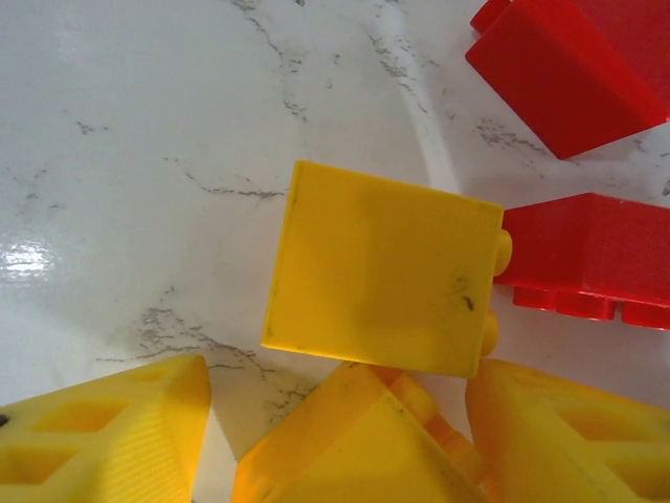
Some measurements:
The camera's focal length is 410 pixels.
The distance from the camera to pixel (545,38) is 0.083 m.
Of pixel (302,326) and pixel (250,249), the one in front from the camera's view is pixel (302,326).
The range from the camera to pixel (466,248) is 0.072 m.
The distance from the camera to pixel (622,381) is 0.110 m.
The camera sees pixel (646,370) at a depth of 0.112 m.
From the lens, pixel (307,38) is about 0.101 m away.
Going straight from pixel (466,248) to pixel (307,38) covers 0.067 m.
